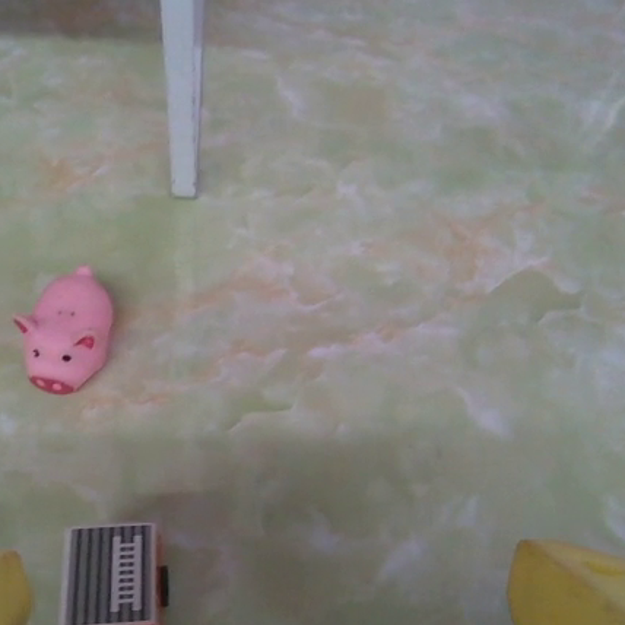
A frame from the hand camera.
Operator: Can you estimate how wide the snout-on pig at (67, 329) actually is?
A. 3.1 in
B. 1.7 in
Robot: B. 1.7 in
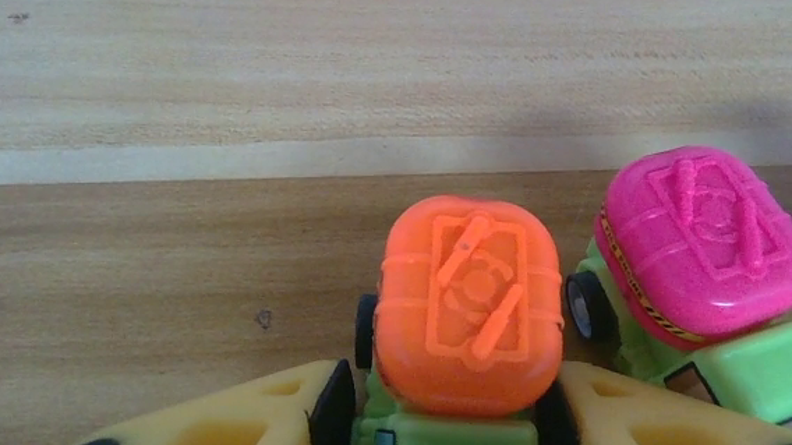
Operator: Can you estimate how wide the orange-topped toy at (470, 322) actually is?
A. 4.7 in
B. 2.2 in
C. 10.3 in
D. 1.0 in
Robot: D. 1.0 in
